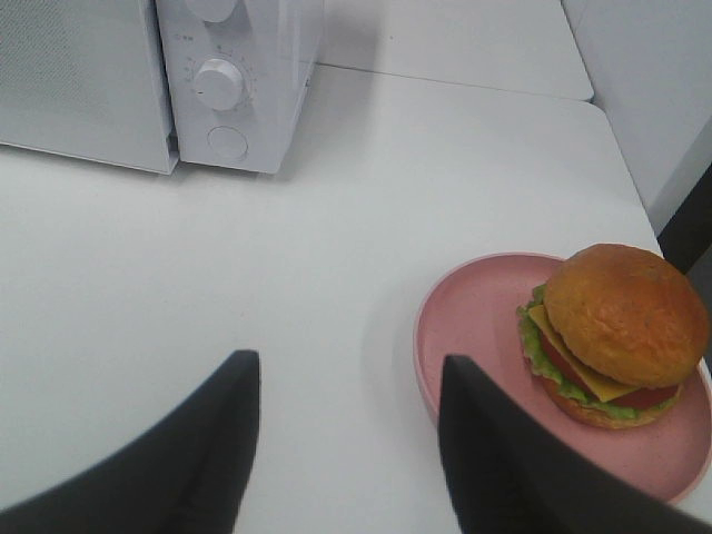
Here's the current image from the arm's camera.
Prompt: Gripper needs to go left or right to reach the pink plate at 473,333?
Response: right

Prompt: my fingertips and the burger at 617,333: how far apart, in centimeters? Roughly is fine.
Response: 26

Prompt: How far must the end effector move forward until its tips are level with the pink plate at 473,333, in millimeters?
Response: 260

